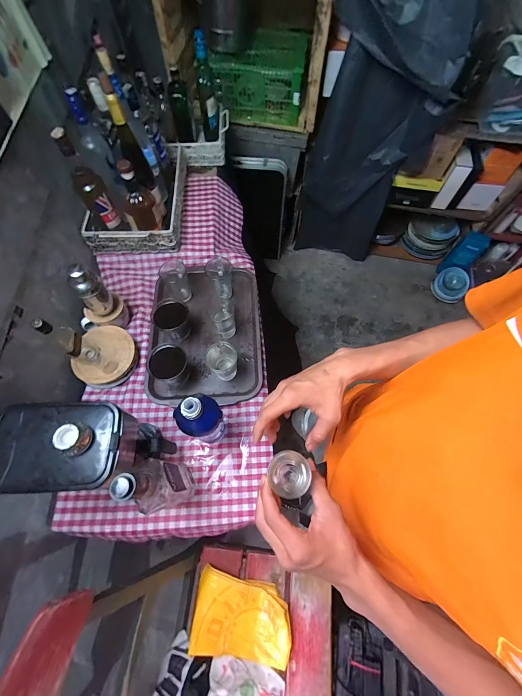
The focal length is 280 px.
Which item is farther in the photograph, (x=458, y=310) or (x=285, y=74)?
(x=458, y=310)

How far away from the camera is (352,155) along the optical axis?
4.032ft

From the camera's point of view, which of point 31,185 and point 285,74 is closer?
point 31,185

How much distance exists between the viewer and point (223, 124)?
1.013 metres

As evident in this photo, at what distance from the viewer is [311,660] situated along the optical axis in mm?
714

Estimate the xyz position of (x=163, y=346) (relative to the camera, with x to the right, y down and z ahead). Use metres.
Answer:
(-0.235, -0.004, 0.686)

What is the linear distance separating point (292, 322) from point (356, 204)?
674mm

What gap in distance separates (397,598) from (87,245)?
3.199ft

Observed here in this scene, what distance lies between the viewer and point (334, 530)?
29.9 cm

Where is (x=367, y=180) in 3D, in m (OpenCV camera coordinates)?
(0.483, -0.761, 1.295)

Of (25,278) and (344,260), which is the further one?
(344,260)

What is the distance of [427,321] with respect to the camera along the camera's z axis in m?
1.523

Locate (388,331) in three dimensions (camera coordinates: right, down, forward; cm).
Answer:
(68.9, -9.0, 154.0)

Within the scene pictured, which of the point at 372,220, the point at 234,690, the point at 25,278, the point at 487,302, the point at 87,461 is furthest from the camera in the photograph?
the point at 372,220

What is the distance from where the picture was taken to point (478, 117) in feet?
3.500

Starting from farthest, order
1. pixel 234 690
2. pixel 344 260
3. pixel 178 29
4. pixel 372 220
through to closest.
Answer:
pixel 344 260 → pixel 372 220 → pixel 178 29 → pixel 234 690

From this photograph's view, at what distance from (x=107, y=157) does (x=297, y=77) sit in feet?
2.577

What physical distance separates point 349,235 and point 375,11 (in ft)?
2.857

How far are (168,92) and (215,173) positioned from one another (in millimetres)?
274

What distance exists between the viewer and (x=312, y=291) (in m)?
1.644

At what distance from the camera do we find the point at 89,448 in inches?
17.41

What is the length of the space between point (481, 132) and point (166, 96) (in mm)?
1179

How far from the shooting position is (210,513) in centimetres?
62.0
